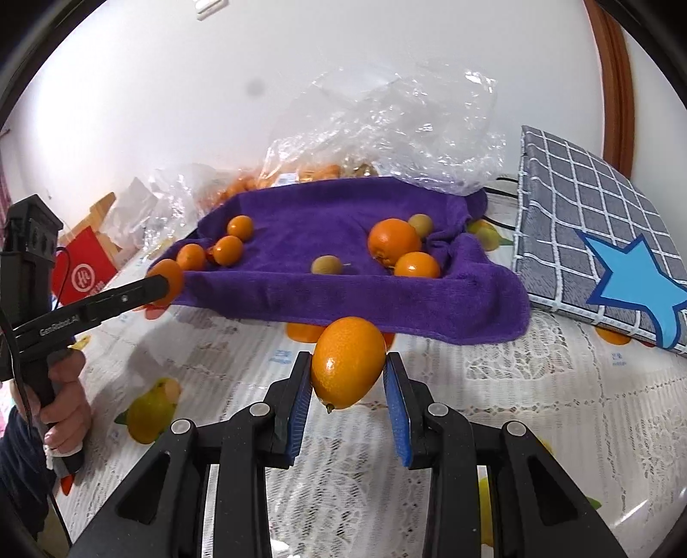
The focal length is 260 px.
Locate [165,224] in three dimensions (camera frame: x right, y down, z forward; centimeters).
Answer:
(-33.8, -12.7, 39.1)

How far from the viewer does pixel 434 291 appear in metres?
0.15

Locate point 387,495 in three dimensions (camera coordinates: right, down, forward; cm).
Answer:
(1.8, 9.8, 9.9)

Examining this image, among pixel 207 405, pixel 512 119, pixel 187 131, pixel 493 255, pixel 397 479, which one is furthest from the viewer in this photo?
pixel 187 131

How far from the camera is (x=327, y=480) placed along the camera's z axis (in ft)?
0.36

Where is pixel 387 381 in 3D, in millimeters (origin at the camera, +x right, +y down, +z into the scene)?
(17, 37, 107)

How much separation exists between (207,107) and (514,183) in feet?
2.15

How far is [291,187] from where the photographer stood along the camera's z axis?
35.8cm

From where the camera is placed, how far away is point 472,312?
0.15m

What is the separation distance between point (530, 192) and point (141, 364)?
0.44 meters

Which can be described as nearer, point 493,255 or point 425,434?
point 425,434

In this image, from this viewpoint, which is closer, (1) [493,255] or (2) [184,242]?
(1) [493,255]

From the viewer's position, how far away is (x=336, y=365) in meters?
0.11

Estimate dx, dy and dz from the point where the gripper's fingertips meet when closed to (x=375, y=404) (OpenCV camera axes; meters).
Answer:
(0.014, 0.027, 0.012)

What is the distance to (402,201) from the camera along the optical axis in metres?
0.31

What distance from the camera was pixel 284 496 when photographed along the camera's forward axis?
0.10 m

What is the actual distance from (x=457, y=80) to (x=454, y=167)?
112 millimetres

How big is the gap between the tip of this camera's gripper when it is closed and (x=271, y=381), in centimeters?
6.7

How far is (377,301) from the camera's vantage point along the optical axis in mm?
171

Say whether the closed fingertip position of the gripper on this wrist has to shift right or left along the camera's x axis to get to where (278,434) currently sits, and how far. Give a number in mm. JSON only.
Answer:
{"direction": "left", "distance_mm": 23}

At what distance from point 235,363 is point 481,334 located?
0.571 feet

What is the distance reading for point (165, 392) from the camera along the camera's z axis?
0.532ft

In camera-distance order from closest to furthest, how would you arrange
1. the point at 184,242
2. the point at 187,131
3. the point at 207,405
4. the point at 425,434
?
1. the point at 425,434
2. the point at 207,405
3. the point at 184,242
4. the point at 187,131

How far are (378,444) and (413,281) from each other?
0.318 feet

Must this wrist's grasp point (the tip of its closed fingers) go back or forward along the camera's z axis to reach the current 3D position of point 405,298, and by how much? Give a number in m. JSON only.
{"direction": "forward", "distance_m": 0.034}

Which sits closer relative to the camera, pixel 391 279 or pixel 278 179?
pixel 391 279

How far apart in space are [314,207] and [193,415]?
11.63 inches
